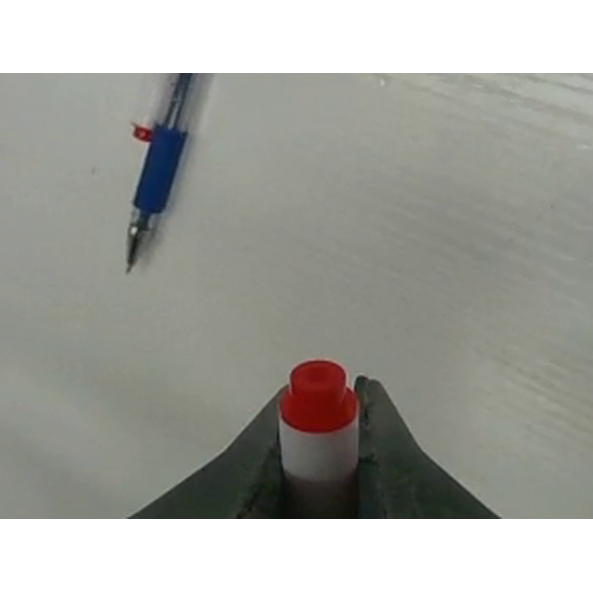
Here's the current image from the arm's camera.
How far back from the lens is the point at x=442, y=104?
Approx. 210 mm.
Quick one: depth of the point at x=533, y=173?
Approx. 199 mm.
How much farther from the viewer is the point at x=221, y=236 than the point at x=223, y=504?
Approx. 171 mm.
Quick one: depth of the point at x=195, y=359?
Approx. 276 mm.
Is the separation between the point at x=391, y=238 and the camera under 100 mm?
No.
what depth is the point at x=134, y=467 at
Approx. 303 mm.
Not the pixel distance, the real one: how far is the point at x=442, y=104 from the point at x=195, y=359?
Approx. 122 mm.
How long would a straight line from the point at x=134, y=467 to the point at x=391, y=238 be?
Approx. 141 mm.
